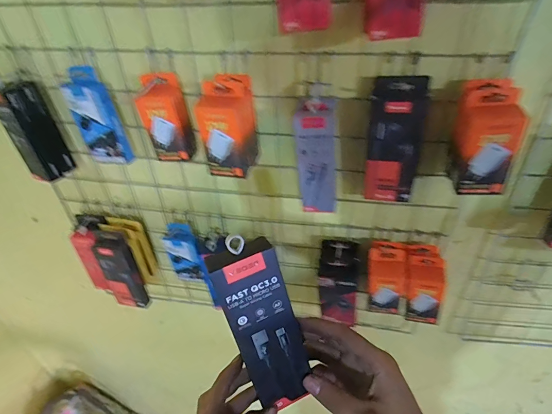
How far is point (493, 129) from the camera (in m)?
0.395
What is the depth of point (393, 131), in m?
0.455
